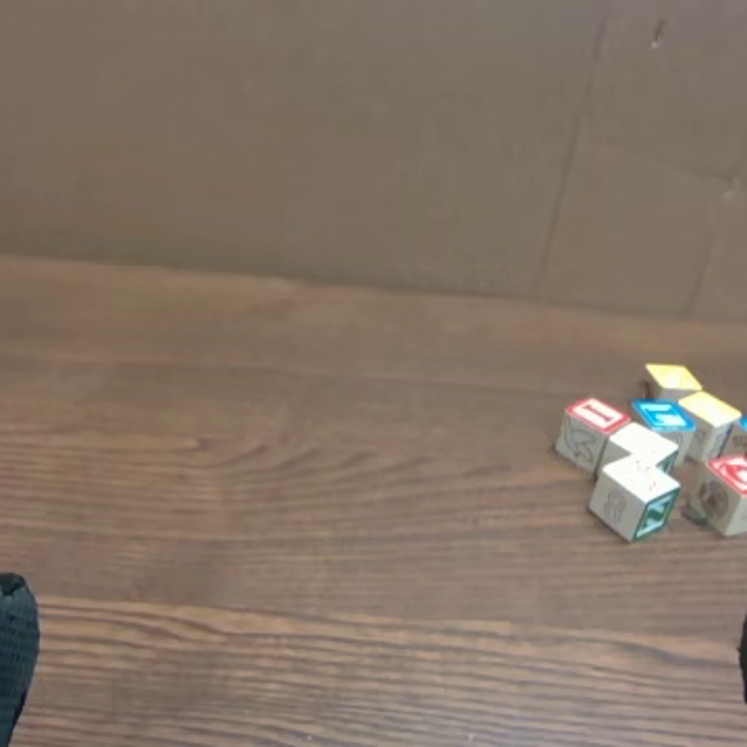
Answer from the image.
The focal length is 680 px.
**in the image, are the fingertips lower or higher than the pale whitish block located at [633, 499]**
lower

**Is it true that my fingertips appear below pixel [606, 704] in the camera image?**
no

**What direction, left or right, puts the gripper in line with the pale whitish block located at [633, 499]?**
right

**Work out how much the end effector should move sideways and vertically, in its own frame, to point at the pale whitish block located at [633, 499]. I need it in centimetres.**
right: 13.1; down: 13.8

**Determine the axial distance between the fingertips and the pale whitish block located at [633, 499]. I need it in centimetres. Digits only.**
21.4

